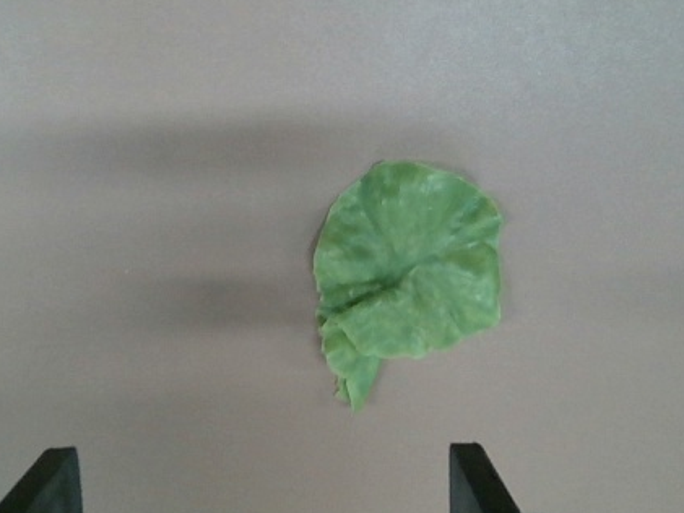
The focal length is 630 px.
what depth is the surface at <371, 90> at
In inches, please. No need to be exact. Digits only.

13

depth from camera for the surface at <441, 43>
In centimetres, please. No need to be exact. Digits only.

32

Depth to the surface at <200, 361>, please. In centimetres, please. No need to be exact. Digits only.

38

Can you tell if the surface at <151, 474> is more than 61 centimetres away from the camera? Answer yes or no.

no

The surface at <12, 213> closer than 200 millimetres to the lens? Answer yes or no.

no

